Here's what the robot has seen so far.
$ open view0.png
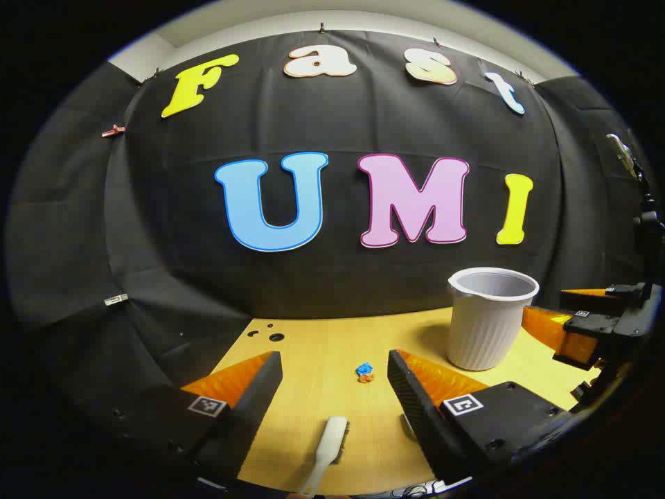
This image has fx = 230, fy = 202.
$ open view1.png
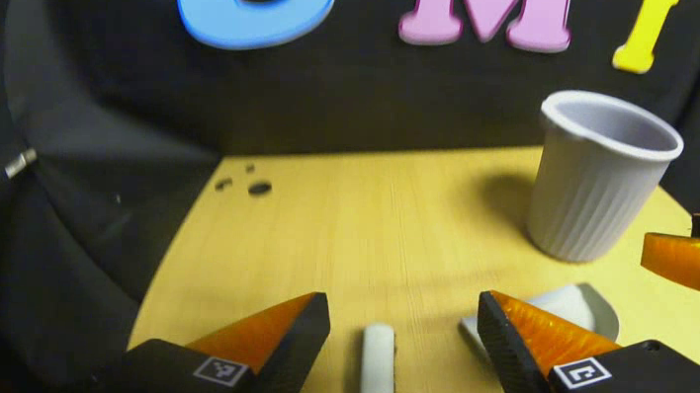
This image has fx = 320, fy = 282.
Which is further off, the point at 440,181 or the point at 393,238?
point at 440,181
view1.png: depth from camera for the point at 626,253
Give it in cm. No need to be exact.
33
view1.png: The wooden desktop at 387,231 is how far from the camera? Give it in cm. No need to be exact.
45
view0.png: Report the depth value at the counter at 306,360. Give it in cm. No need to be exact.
55
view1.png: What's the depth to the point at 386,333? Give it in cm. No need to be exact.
28
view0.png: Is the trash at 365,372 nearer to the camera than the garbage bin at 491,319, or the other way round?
garbage bin
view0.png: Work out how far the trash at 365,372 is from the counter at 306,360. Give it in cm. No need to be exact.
17
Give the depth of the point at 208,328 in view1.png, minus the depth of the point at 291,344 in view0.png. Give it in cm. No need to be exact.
-31
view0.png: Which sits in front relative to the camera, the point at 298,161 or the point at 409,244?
point at 298,161
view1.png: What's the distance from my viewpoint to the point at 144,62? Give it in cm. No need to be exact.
43
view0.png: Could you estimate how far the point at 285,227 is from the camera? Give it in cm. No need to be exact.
62
